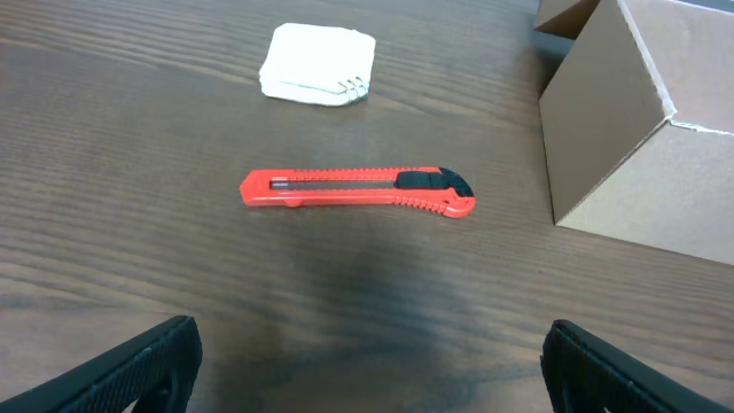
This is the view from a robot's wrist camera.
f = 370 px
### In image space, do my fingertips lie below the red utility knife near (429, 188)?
Yes.

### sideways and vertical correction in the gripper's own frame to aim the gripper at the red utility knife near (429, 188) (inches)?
Right: 1.5 in, then down: 0.9 in.

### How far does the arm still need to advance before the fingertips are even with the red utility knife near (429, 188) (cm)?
Approximately 15.0 cm.

